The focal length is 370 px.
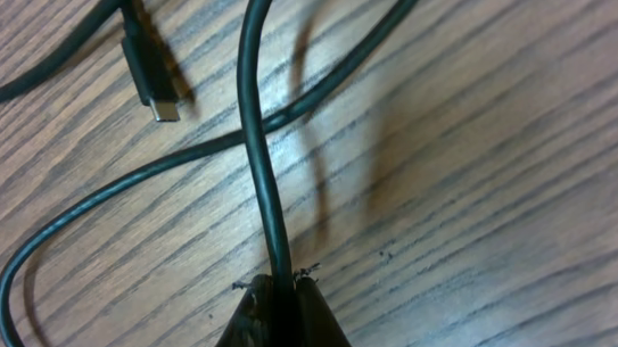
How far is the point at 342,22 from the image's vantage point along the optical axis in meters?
0.11

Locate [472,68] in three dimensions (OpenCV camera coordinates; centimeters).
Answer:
(4.9, -3.1, 11.0)

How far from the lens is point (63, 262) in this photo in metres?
0.14

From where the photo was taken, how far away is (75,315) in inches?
5.50

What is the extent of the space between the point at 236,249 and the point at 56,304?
0.257 feet

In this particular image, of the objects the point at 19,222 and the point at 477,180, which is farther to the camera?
the point at 19,222

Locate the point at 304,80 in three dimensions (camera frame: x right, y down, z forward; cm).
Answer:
(-0.2, -3.0, 11.6)

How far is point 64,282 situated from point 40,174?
42mm

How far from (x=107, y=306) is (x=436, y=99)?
0.454 feet

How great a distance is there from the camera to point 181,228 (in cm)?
12.9

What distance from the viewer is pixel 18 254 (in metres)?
0.14

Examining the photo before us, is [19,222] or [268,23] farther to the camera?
[19,222]

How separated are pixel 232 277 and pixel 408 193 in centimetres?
6.6

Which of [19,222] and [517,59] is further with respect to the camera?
[19,222]

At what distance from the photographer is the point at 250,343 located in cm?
6.1

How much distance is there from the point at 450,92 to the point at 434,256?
51 mm

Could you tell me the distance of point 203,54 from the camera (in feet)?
0.39

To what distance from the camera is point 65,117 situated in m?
0.13

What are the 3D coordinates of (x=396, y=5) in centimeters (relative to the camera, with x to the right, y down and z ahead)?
(2.6, -5.0, 10.9)

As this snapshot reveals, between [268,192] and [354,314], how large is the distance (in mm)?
61

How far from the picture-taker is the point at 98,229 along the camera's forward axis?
13.3 centimetres
